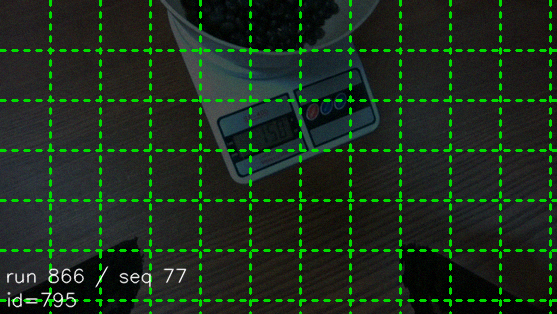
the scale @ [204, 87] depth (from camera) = 10 inches.
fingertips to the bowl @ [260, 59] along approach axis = 5 inches.
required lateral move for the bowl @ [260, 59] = Left.
